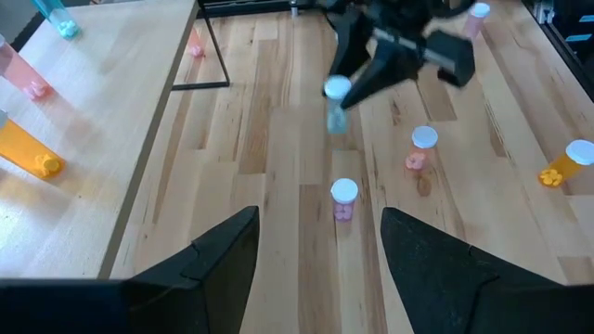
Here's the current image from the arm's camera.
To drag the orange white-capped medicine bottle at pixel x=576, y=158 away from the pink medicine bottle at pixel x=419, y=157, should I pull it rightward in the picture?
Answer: yes
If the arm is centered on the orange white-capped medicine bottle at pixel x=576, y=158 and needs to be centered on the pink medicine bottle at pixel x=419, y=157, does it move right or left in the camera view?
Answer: left
